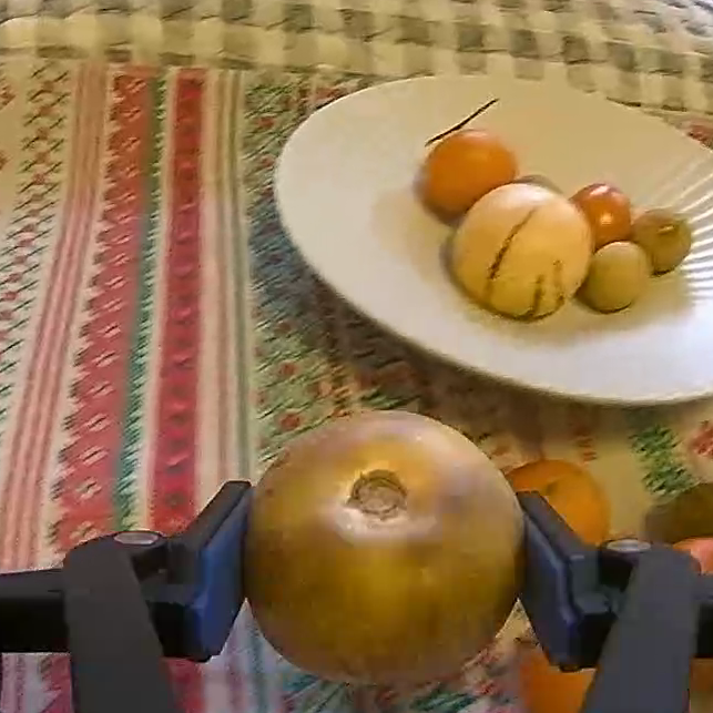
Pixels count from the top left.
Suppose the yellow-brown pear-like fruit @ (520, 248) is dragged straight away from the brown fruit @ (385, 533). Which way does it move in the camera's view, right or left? right
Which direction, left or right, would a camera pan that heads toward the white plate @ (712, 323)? right
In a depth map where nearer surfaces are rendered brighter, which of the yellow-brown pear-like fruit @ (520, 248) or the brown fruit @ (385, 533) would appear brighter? the brown fruit
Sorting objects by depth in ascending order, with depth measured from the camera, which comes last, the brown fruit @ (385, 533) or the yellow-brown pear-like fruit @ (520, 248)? the yellow-brown pear-like fruit
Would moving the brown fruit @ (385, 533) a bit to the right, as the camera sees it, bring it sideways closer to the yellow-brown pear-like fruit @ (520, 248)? yes
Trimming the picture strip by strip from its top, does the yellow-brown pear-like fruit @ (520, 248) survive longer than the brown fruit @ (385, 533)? no
